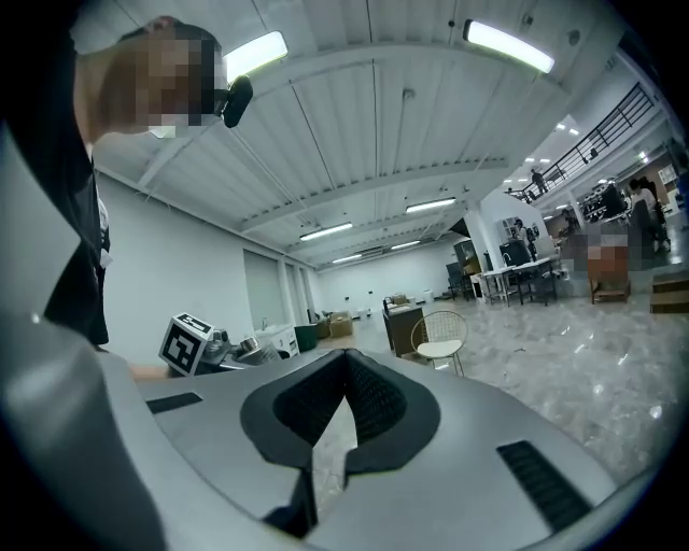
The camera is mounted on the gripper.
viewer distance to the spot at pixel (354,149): 1869 mm.
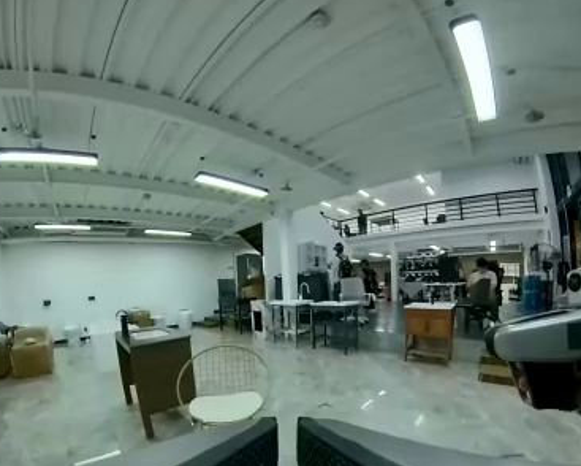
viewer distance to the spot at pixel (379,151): 3395 mm.
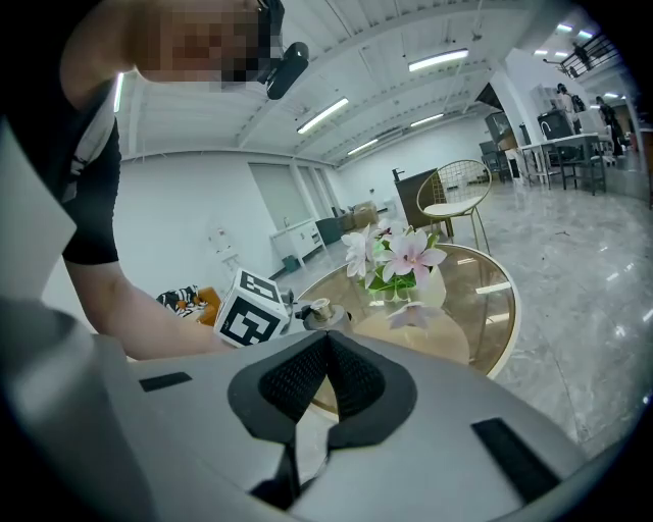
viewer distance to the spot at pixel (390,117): 3711 mm.
